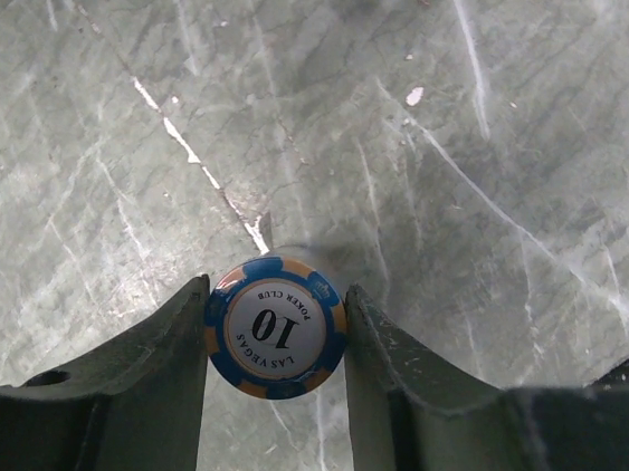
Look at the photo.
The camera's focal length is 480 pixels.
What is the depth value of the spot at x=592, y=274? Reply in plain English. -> Roughly 19.1 centimeters from the viewpoint.
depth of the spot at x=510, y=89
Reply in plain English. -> The camera is 18.9 centimeters from the spot at x=510, y=89.
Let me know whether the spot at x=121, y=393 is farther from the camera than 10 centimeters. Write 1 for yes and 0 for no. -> 0
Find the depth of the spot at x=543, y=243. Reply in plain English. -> Maybe 19.2 centimeters.
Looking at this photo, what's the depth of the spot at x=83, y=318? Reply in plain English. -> The spot at x=83, y=318 sits about 20.3 centimeters away.
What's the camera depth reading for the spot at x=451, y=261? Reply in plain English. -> About 19.4 centimeters from the camera.
